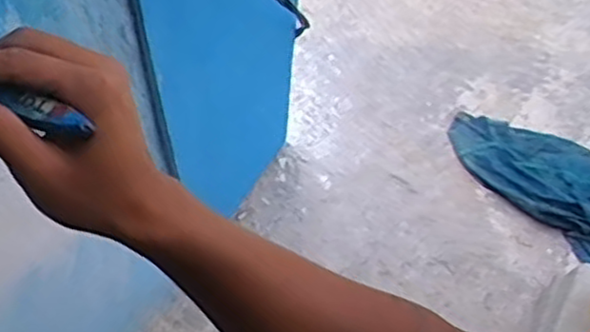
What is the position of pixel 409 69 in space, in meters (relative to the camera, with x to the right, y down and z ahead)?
(0.266, -0.225, 1.721)

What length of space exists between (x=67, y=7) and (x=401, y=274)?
3.492ft

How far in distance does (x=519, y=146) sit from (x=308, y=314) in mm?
1275

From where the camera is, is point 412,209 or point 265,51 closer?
point 265,51

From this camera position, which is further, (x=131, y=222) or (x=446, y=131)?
(x=446, y=131)

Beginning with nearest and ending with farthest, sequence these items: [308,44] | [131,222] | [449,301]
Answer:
1. [131,222]
2. [449,301]
3. [308,44]

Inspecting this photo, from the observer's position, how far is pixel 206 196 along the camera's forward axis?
1.507m

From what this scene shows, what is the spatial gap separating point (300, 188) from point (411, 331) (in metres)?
1.129

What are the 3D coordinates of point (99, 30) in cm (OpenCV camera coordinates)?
(-18.9, -13.1, 69.4)

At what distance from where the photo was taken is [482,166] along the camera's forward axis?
1.608 m

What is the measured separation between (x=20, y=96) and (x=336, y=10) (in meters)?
1.449

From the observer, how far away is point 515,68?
1.724m

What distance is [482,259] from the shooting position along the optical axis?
156.0 centimetres

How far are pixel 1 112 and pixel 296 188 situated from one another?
124.2cm

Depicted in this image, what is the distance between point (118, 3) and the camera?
701 mm

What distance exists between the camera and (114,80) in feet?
1.253

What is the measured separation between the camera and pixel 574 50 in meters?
1.745

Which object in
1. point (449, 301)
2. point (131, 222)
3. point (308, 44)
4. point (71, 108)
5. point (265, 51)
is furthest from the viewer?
point (308, 44)

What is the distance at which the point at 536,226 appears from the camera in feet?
5.169

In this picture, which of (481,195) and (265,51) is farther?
(481,195)

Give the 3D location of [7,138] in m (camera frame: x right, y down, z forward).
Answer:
(-0.147, -0.014, 0.367)

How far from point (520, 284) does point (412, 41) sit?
0.599 m

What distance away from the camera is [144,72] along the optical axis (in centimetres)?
84.4
